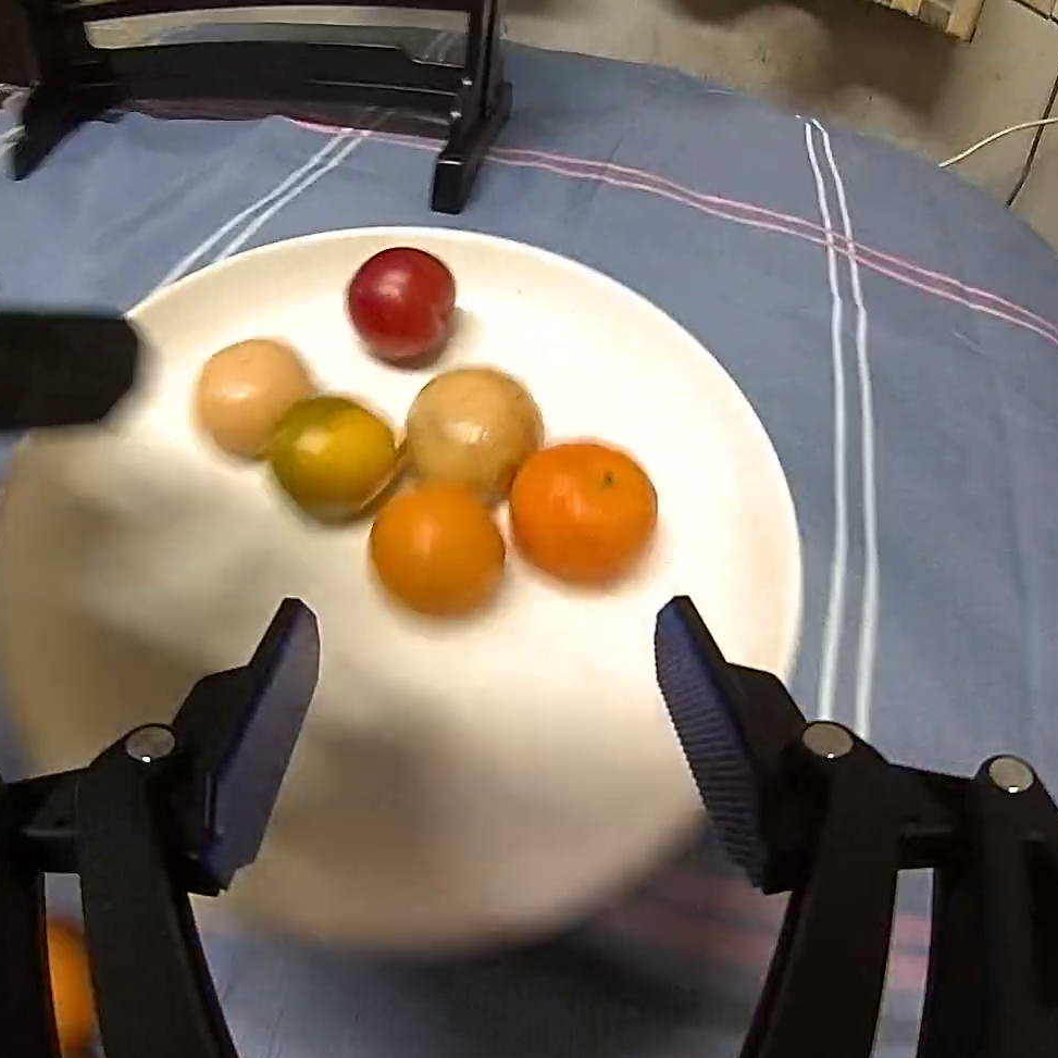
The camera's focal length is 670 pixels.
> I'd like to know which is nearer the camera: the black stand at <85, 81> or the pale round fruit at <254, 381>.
The pale round fruit
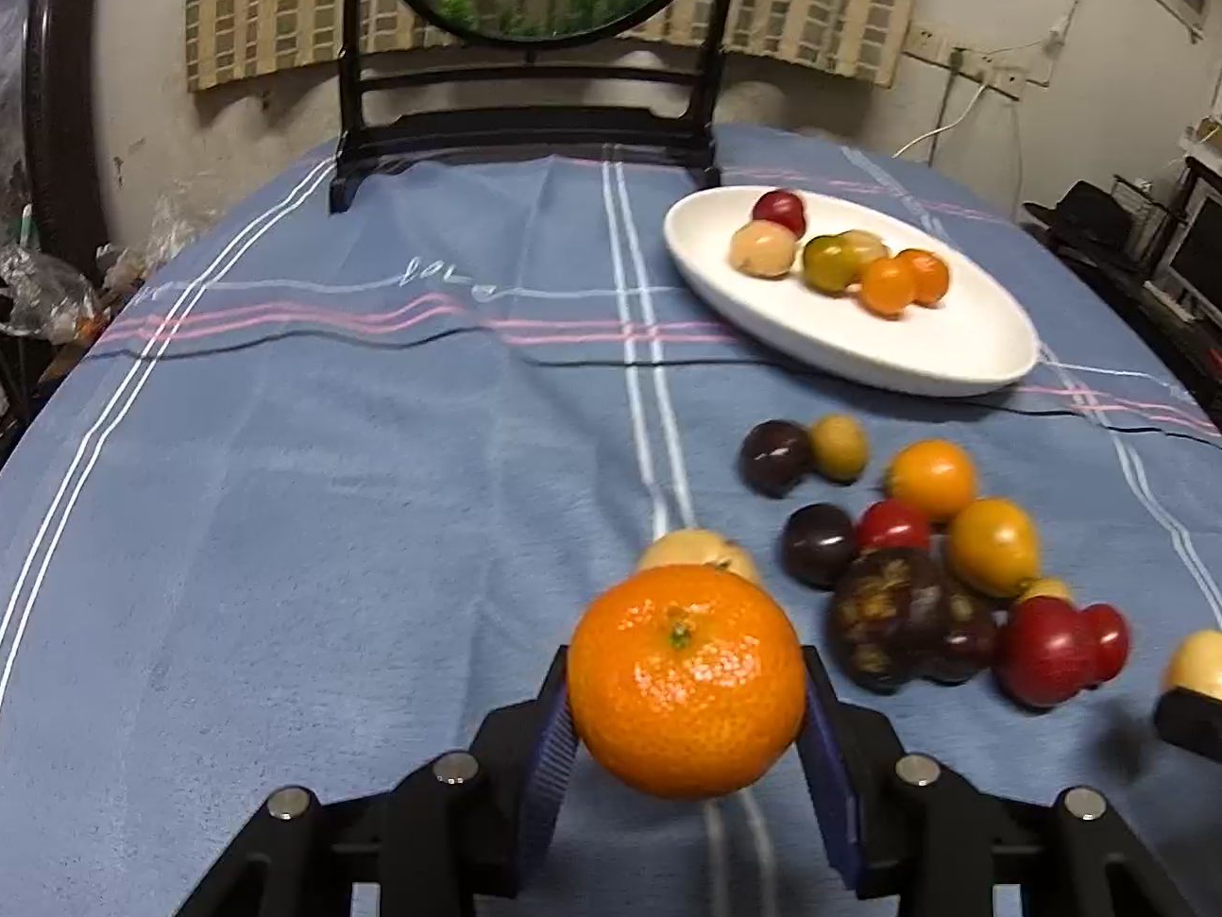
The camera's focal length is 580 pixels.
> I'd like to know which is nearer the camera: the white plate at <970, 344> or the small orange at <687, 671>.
The small orange
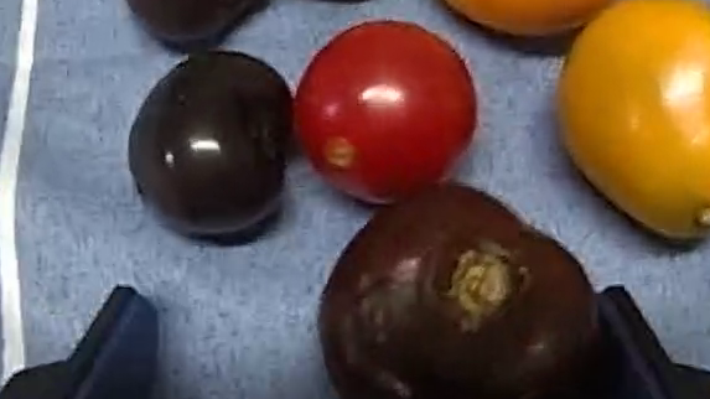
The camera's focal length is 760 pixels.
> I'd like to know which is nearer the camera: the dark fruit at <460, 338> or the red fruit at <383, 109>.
The dark fruit
